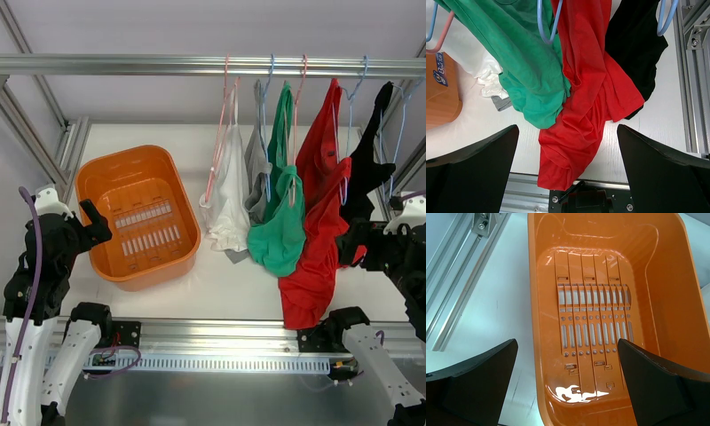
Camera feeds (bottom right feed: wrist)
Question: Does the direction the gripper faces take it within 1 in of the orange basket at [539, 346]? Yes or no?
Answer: no

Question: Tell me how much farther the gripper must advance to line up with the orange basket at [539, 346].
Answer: 27 mm

